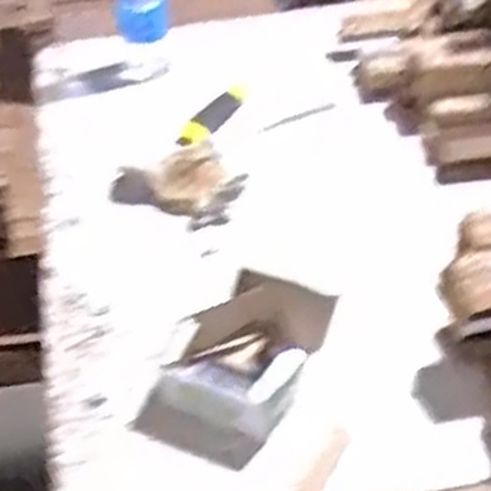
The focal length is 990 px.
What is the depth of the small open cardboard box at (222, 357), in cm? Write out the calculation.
Opposite edges: (284, 279), (194, 455)
Actual span ≈ 17.4 cm
Span in pixels = √((284 − 194)² + (455 − 279)²) = 198 px
Depth = focal length × actual span / span in pixels = 990 × 17.4 / 198 = 87.0 cm
